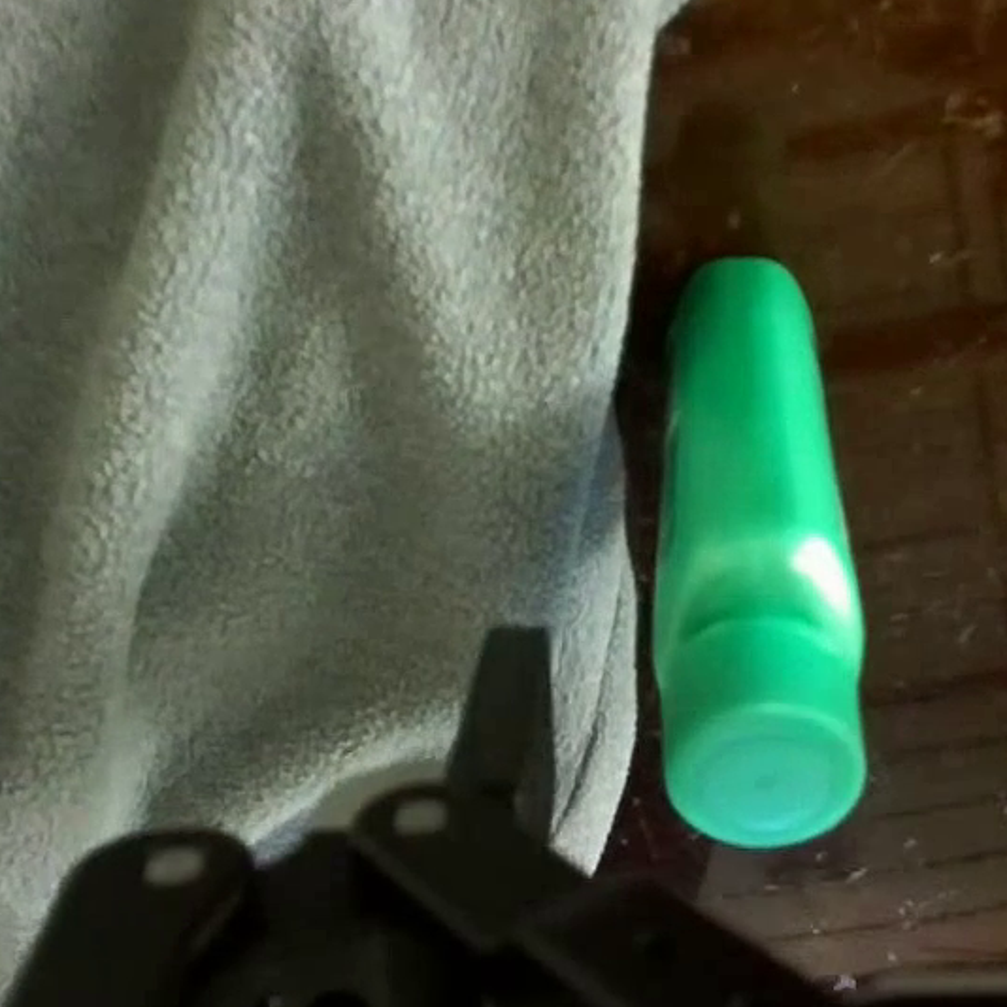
1. Tell me how wide the green bottle is. Give it in mm. Tell me briefly.
It measures about 24 millimetres.
2. Is the green bottle nearer to the camera than the grey cloth, or the other way round? Tell me briefly.
The green bottle is nearer the lens.
